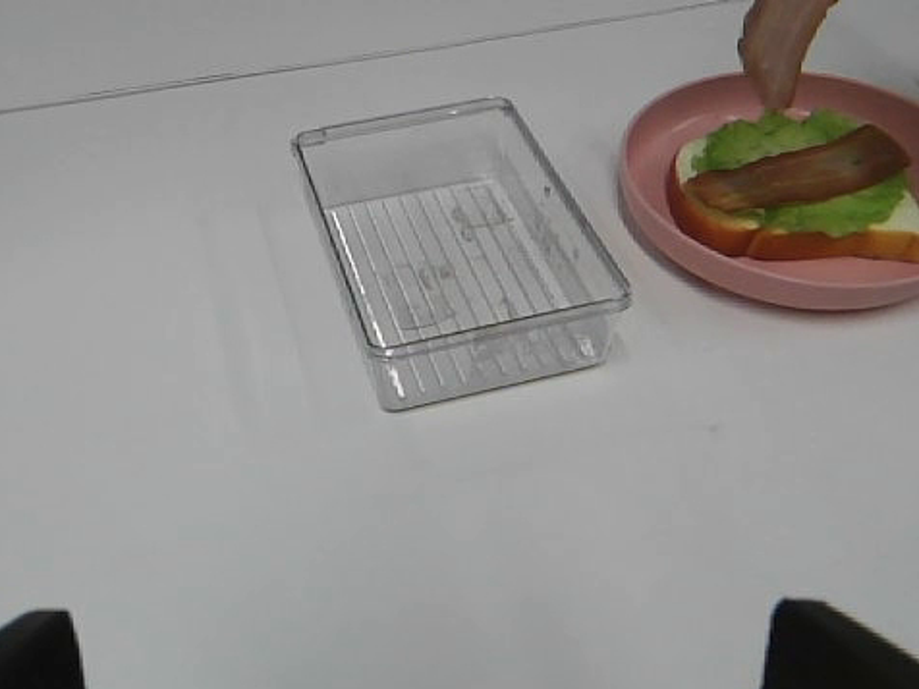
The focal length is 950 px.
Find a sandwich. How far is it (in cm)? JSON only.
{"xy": [775, 188], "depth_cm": 53.5}
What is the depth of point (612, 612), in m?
0.400
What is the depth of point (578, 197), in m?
0.589
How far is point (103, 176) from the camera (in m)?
0.607
